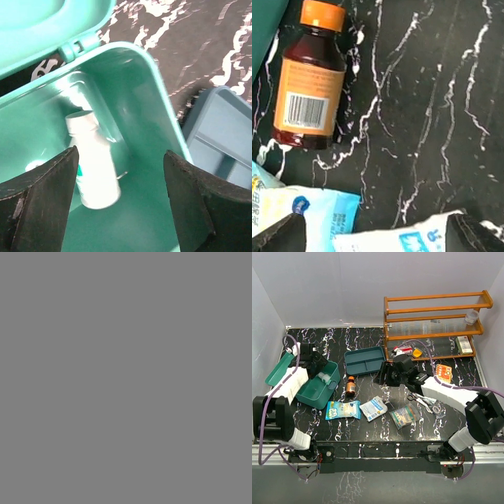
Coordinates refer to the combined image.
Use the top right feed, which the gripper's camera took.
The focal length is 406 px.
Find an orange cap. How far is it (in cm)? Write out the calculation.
Position in the image: (323, 15)
Edge pixels: (301, 9), (342, 19)
Apparent span = sqrt((342 - 301)^2 + (19 - 9)^2) = 42 px
Real span: about 2.8 cm
Depth = focal length * real span / apparent span = 406 * 2.8 / 42 = 27.1 cm
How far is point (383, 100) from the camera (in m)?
0.285
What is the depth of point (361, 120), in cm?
29.8
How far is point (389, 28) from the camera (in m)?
0.276
